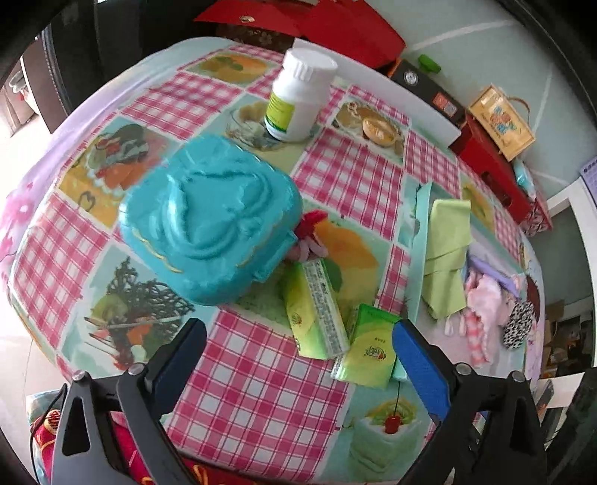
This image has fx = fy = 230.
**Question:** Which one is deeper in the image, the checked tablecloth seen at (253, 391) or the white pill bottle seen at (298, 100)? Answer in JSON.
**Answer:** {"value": "white pill bottle"}

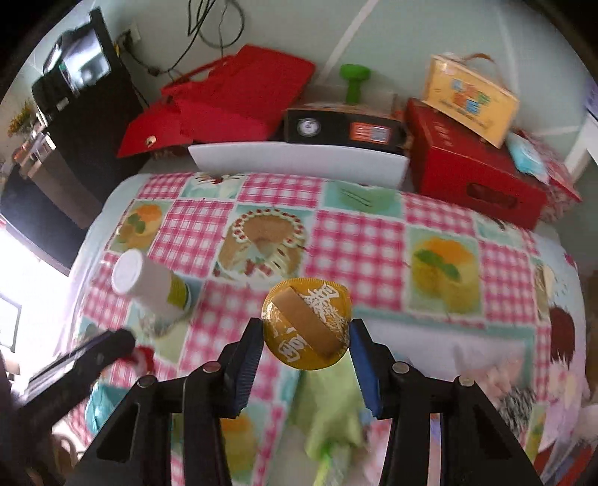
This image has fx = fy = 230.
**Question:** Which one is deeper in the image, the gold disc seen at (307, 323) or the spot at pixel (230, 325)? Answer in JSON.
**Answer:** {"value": "spot at pixel (230, 325)"}

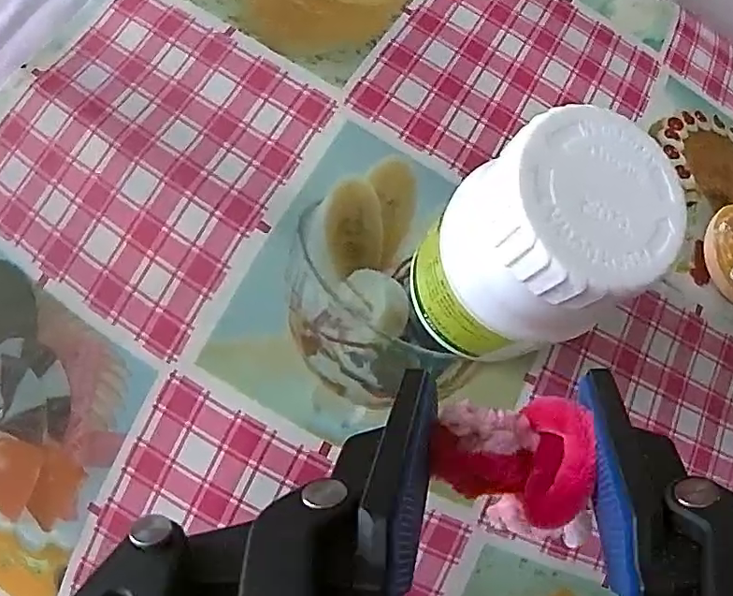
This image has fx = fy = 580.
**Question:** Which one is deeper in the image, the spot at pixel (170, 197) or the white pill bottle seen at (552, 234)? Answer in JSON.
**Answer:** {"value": "spot at pixel (170, 197)"}

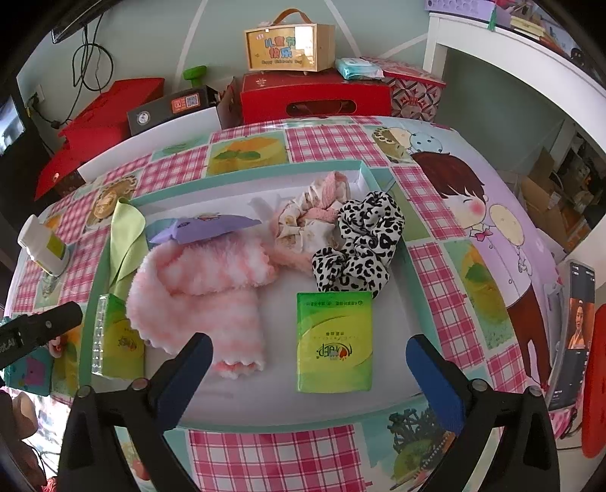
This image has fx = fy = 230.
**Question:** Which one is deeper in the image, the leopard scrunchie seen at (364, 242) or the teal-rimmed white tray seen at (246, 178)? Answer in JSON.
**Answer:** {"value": "teal-rimmed white tray"}

